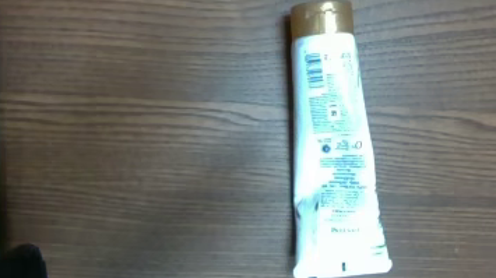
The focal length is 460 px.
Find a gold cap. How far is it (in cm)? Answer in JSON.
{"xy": [323, 17], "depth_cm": 33.1}
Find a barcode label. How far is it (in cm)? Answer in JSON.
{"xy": [313, 59], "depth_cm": 33.0}
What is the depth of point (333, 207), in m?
0.340
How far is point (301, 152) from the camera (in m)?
0.349
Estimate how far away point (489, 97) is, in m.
0.392
